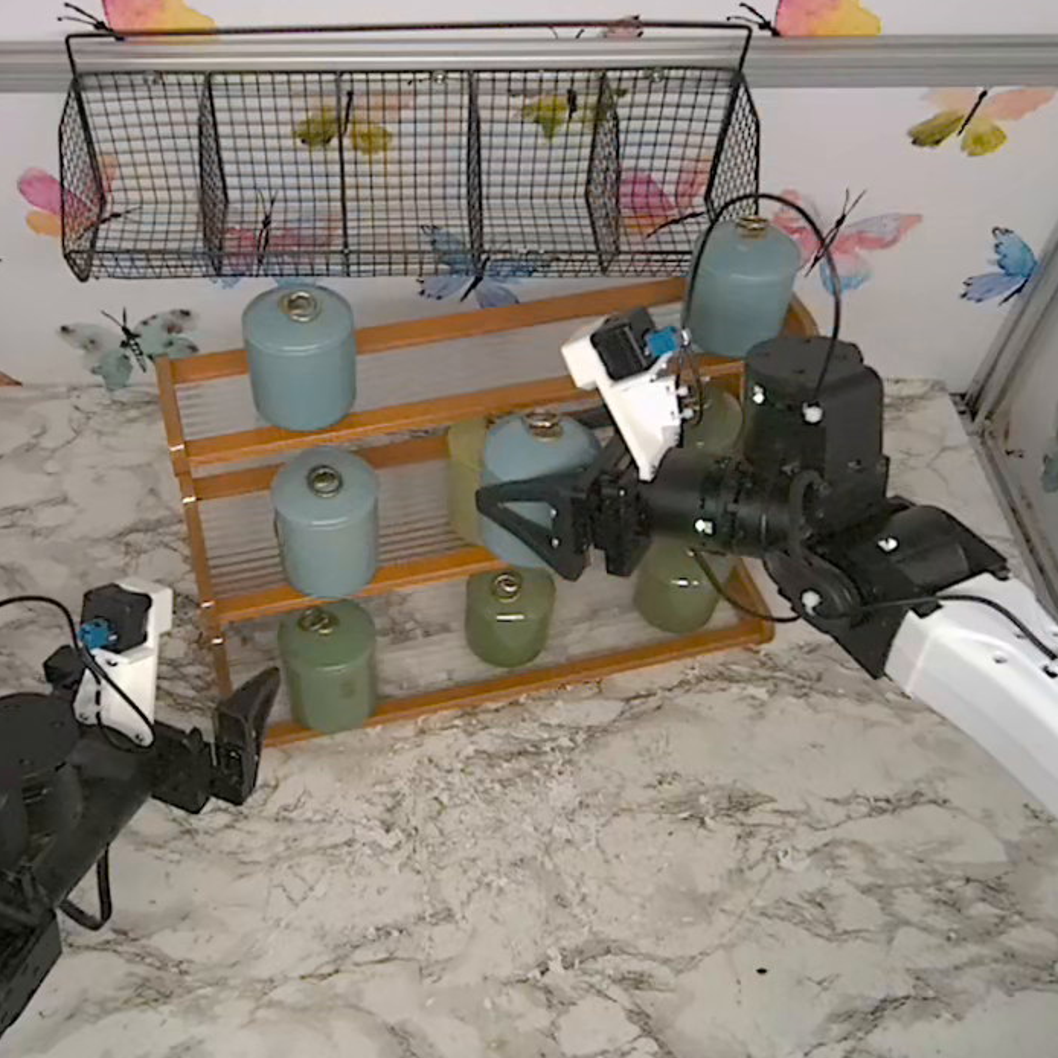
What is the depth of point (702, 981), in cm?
86.1
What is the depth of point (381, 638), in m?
1.040
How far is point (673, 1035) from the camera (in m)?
0.838
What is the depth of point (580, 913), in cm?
89.2
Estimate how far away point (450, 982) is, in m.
0.861
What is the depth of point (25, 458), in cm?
119.3
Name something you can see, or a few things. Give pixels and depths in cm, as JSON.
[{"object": "green canister", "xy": [328, 645], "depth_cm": 92.1}]
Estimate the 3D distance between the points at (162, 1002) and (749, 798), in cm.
49.4
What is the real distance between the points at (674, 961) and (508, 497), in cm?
41.9
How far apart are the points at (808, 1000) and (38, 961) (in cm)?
57.4
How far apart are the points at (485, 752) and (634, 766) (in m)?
0.126
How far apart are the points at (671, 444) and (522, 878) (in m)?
0.408
